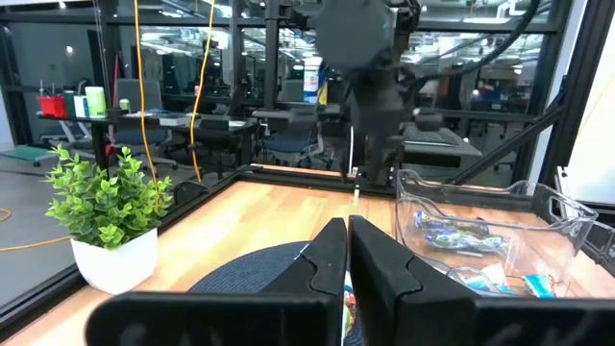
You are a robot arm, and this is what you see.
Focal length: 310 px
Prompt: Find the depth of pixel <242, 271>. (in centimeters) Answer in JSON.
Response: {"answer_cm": 41.6}

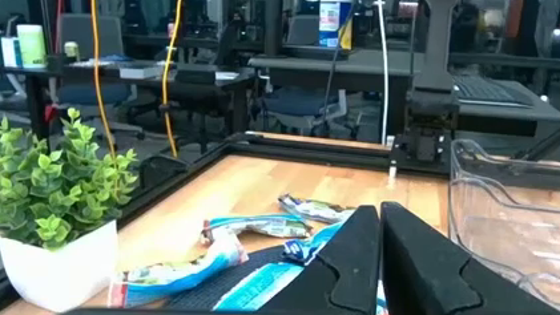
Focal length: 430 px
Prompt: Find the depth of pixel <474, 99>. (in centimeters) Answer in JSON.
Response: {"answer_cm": 107.4}

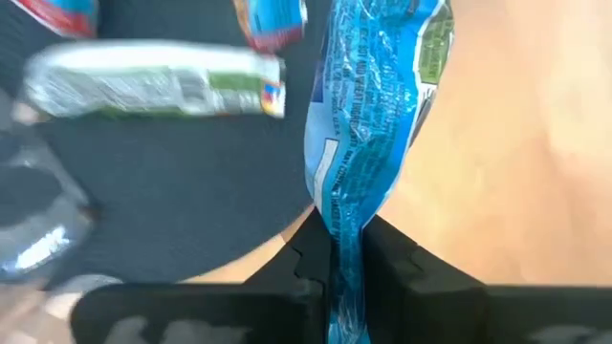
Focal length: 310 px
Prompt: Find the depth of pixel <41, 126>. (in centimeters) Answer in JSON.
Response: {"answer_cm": 17.8}

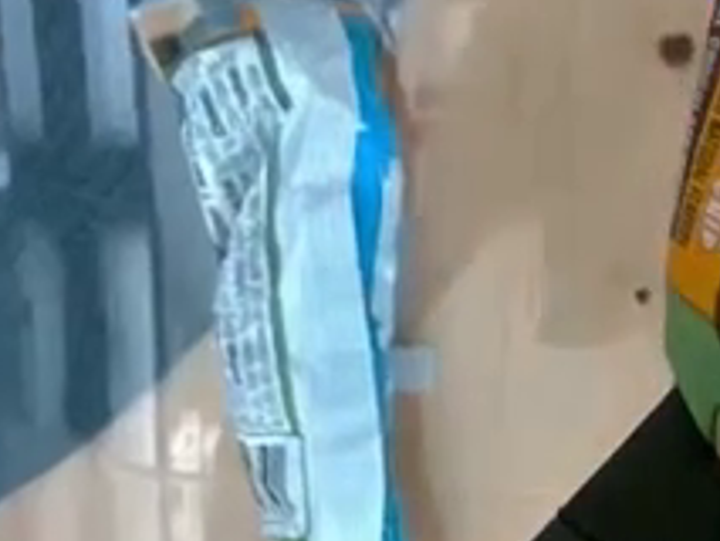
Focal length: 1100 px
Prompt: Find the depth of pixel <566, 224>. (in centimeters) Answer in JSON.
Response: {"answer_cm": 20.4}

